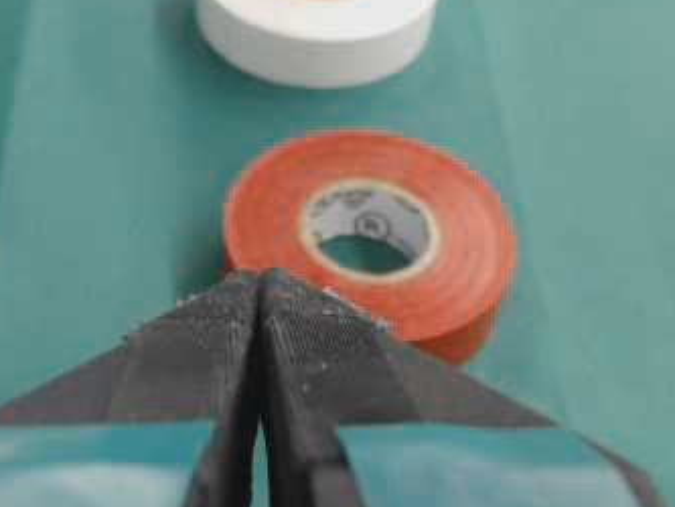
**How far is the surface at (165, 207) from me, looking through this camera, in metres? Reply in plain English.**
About 0.304 meters from the camera.

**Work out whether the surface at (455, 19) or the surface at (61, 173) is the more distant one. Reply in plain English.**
I think the surface at (455, 19).

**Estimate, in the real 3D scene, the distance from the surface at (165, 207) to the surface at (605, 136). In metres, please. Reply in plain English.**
0.119 meters or so.

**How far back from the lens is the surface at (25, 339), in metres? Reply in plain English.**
0.272 meters.

